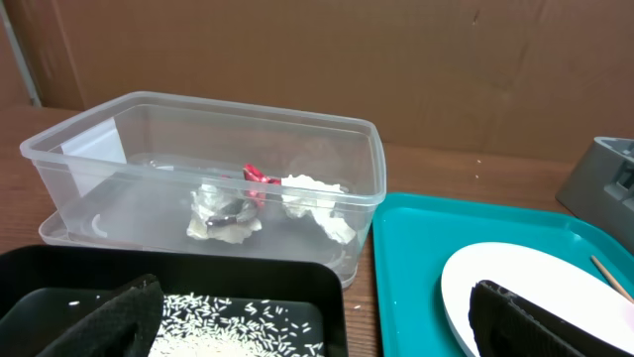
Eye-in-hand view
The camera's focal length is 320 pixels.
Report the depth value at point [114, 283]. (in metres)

About 0.268 metres.

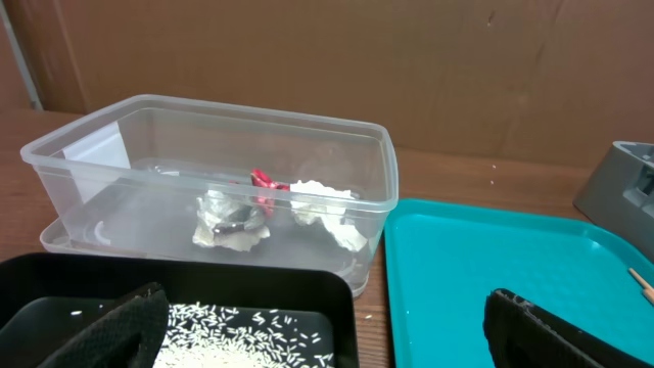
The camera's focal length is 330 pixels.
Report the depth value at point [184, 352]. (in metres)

About 0.240 metres.

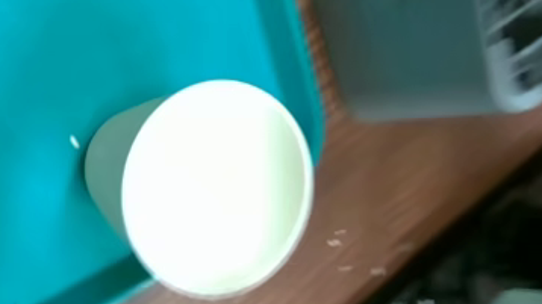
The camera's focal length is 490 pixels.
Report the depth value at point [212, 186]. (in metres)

About 0.183 metres.

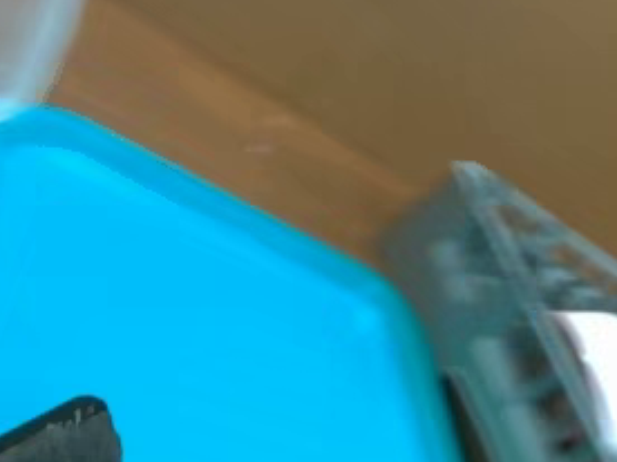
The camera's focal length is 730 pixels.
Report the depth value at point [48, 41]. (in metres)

About 0.284 metres.

